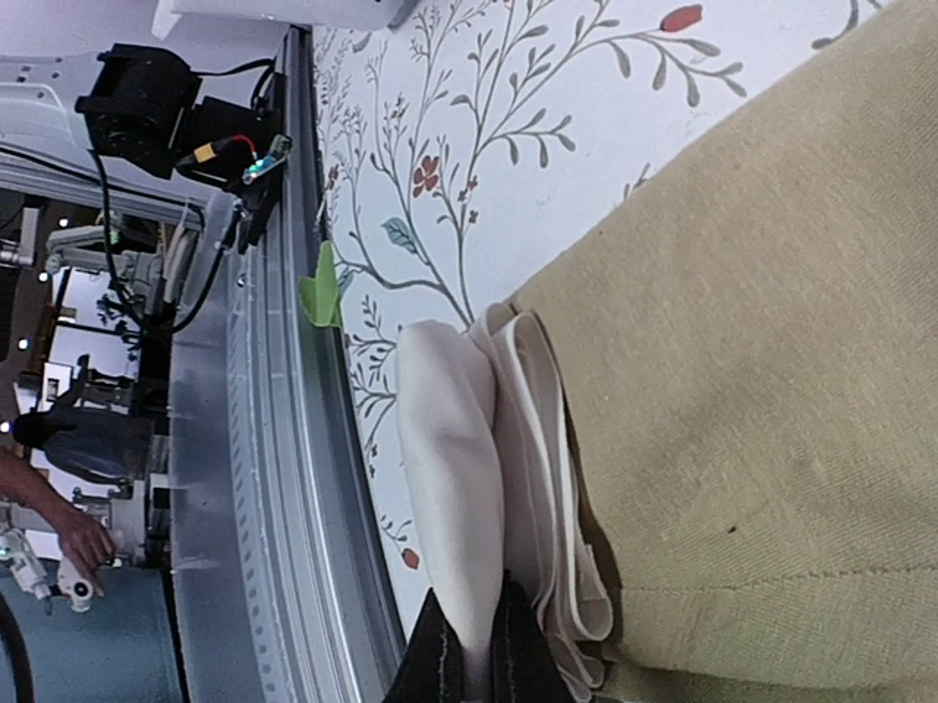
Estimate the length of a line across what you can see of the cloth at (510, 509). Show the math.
Real size ≈ 2.9 cm
Edges: (416, 531), (576, 495)
Apparent size = √((576 − 416)² + (531 − 495)²) = 164 px
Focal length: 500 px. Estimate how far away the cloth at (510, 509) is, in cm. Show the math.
Distance from the camera = focal length × real size ÷ apparent size = 500 × 2.9 ÷ 164 = 8.8 cm
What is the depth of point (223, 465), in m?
0.32
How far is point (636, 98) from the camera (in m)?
0.10
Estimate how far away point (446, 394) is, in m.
0.09
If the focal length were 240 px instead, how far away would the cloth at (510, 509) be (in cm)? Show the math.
Distance from the camera = focal length × real size ÷ apparent size = 240 × 2.9 ÷ 164 = 4.2 cm
